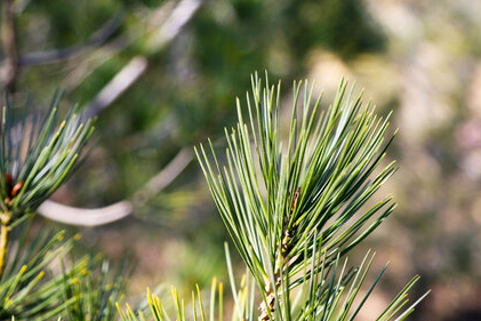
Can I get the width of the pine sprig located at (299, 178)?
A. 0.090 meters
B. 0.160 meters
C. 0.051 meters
A.
